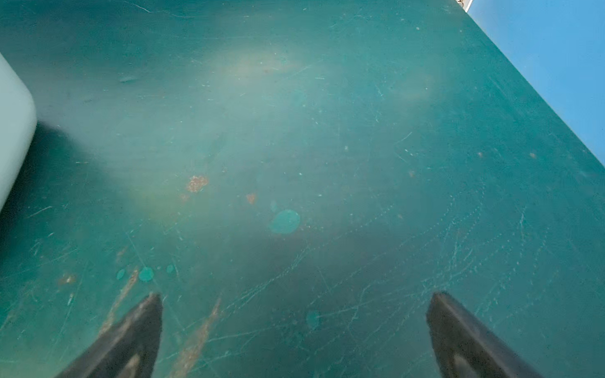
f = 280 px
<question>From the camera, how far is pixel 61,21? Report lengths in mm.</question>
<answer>about 281 mm</answer>
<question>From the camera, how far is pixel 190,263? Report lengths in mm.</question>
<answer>about 166 mm</answer>
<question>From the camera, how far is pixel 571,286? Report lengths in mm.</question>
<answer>about 170 mm</answer>
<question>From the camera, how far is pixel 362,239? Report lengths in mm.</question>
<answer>about 177 mm</answer>
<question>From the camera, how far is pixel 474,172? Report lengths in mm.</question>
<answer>about 204 mm</answer>
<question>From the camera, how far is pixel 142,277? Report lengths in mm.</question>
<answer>about 161 mm</answer>
